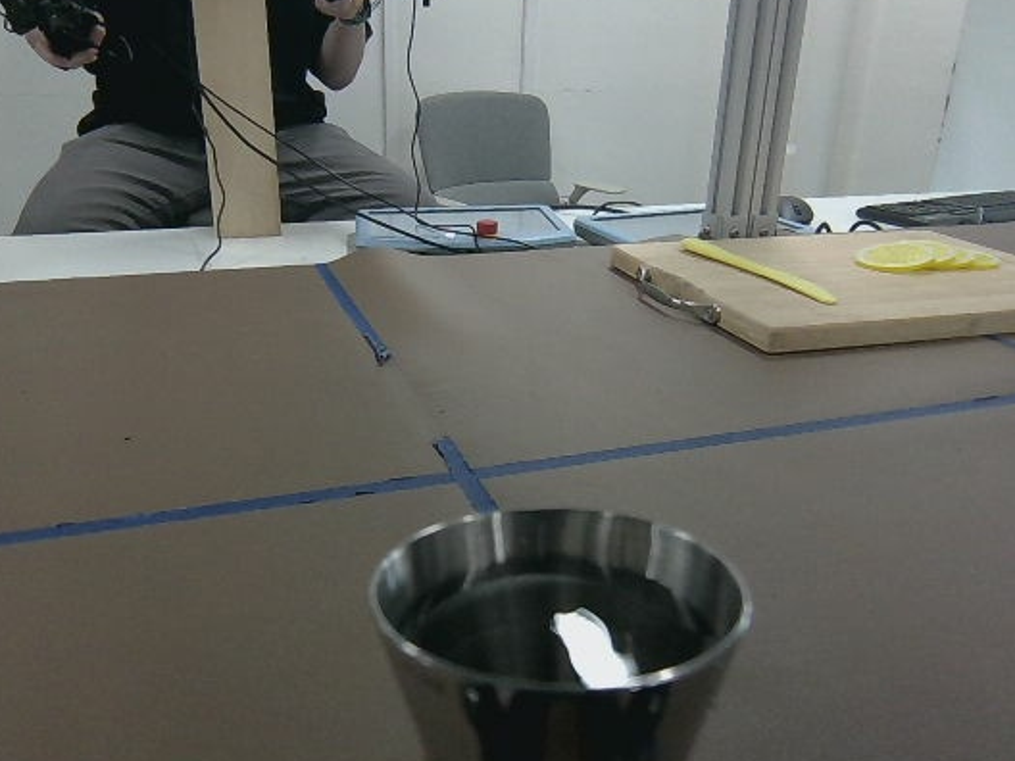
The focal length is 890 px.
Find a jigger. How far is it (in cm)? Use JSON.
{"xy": [562, 640], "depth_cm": 19.4}
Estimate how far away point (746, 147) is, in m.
0.801
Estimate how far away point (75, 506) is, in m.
0.373
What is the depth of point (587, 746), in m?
0.145
